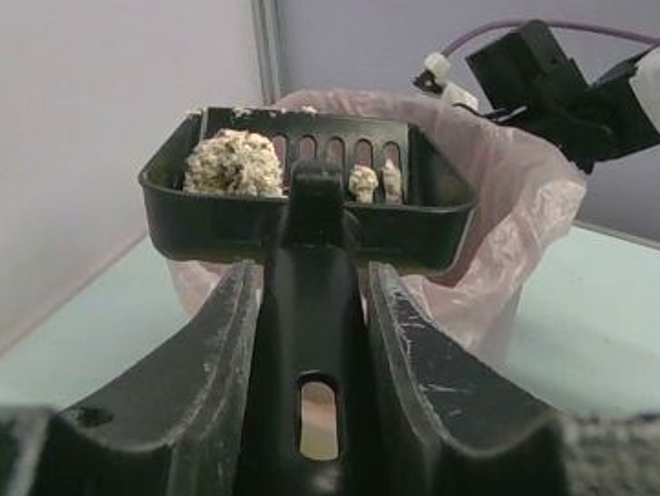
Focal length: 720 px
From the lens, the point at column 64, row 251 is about 788 mm away.
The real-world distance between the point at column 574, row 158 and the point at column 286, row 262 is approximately 448 mm.
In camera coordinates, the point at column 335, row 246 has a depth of 150 mm.
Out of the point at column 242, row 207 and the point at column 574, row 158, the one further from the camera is the point at column 574, row 158.
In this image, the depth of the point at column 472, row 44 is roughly 836 mm.
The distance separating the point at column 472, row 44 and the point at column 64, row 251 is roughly 526 mm.
